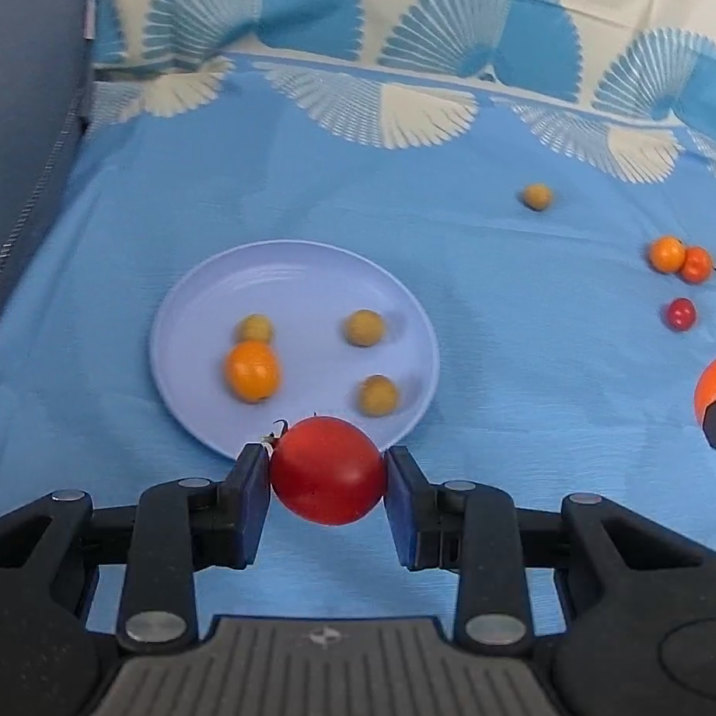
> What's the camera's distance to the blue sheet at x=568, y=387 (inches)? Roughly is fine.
16 inches.
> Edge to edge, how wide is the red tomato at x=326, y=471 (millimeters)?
27 millimeters.
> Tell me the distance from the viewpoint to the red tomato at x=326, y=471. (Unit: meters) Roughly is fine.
0.14 meters.
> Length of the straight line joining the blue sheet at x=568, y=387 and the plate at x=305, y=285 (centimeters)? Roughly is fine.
22 centimeters.
